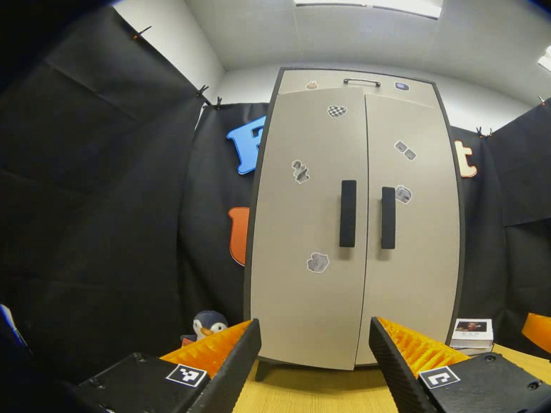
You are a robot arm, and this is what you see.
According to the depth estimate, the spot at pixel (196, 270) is 875 mm from the camera.
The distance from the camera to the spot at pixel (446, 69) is 1130 mm.
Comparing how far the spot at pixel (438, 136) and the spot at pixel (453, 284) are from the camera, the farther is the spot at pixel (438, 136).
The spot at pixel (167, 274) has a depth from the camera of 756 mm.
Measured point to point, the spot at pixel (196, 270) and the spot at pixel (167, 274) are 145 mm apart.
